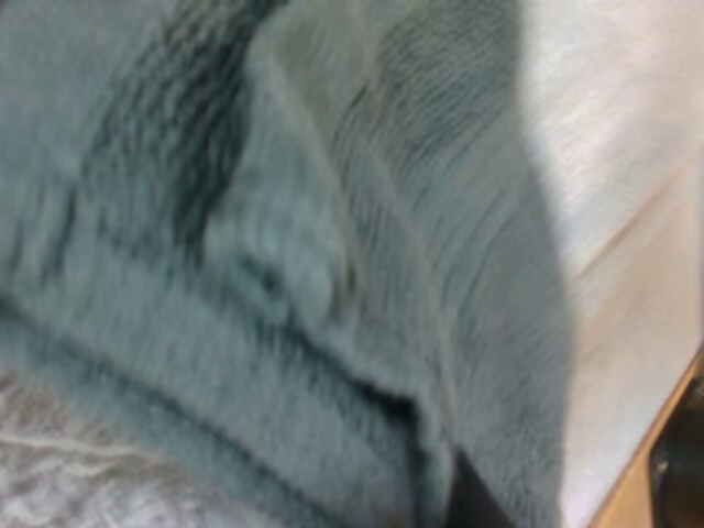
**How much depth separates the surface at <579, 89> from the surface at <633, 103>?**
Around 4.3 centimetres.

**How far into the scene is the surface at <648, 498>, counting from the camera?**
Around 39.3 centimetres.

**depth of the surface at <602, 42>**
Around 29.1 centimetres.

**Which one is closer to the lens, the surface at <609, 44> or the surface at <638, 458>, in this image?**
The surface at <609, 44>.

